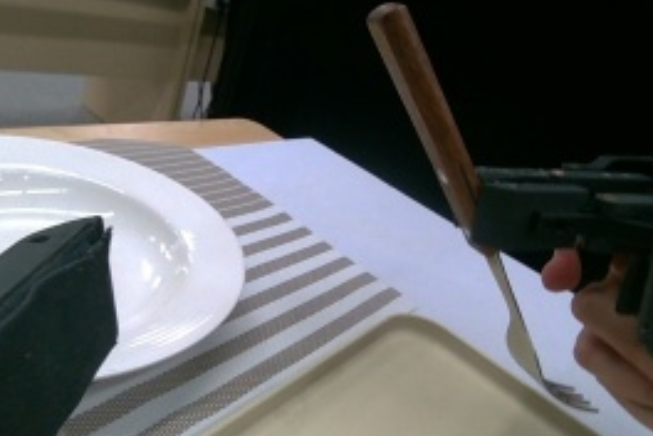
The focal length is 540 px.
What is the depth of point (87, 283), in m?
0.082
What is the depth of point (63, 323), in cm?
7.6
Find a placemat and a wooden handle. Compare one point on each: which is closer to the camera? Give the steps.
Placemat: at (312, 300), depth: about 36.5 cm
Wooden handle: at (389, 21), depth: about 16.8 cm
Compare the depths: 16.8 < 36.5
Closer: wooden handle
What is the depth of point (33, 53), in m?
1.496
